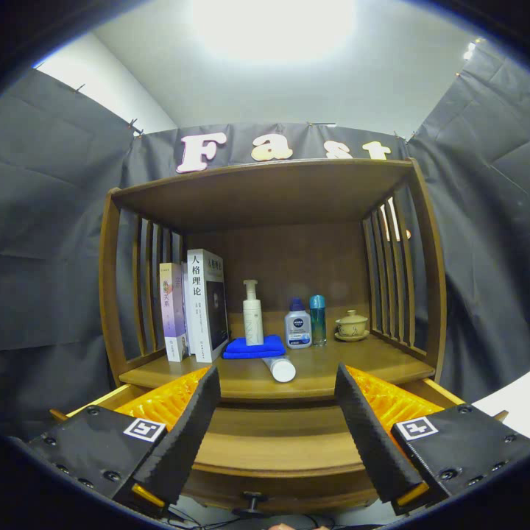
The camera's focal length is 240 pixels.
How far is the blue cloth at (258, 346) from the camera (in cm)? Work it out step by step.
Actual size ≈ 12.3 cm
Opposite edges: (225, 350), (283, 344)
Size in pixels = √((283 − 225)² + (350 − 344)²) = 58 px
Depth = focal length × actual size / size in pixels = 240 × 12.3 / 58 = 50.9 cm
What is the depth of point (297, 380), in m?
0.345
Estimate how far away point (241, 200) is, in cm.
45.2
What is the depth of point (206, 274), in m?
0.468
